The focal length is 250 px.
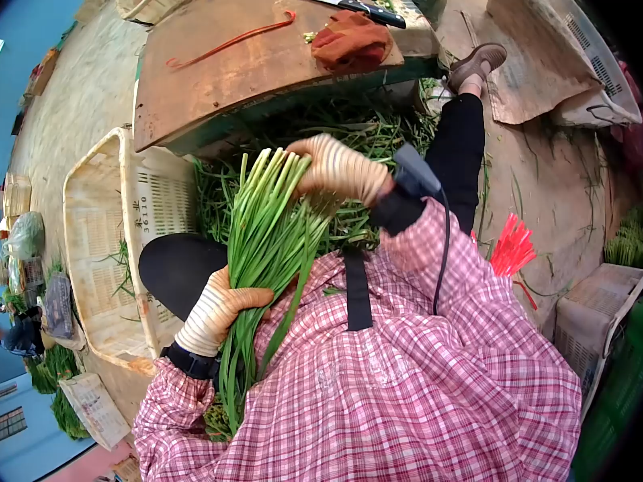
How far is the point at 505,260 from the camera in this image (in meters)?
0.581

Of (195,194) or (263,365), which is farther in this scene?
(195,194)

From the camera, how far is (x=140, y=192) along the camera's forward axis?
491 millimetres

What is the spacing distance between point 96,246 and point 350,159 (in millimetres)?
964

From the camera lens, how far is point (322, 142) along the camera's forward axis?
0.300 m

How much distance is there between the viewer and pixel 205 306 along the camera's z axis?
274 millimetres

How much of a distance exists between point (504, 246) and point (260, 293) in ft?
2.211

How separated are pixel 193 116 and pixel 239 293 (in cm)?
30.8

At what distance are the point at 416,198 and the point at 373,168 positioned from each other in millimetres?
63

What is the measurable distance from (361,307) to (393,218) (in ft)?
0.407

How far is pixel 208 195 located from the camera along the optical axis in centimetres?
67.9

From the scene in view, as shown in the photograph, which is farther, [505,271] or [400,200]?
[505,271]

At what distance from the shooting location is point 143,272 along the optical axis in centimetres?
36.9

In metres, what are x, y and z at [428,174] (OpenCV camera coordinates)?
(0.124, -0.076, 0.258)

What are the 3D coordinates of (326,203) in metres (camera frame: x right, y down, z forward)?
(0.007, -0.055, 0.360)

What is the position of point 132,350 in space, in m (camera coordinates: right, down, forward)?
(-0.594, 0.352, 0.556)

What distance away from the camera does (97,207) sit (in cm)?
66.2

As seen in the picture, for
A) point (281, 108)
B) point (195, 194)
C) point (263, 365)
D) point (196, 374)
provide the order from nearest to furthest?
point (196, 374) → point (263, 365) → point (281, 108) → point (195, 194)

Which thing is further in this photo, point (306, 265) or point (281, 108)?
point (281, 108)

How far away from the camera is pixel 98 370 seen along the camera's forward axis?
43.85 inches

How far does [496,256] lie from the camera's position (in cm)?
59.1

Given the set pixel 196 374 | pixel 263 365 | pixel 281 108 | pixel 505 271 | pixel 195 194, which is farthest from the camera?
pixel 195 194

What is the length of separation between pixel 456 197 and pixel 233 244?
441 mm
